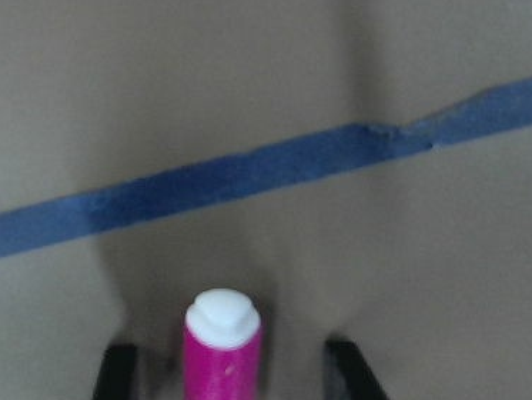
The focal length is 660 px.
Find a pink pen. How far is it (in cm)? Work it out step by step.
Pixel: (223, 339)
Endpoints: (185, 386), (256, 388)
Apparent span = sqrt((256 - 185)^2 + (388 - 386)^2) = 71 px
True span: about 1.5 cm
Depth = focal length * true span / apparent span = 660 * 1.5 / 71 = 13.9 cm
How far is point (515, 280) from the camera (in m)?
0.142
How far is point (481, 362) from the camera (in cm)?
15.0
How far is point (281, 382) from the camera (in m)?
0.151
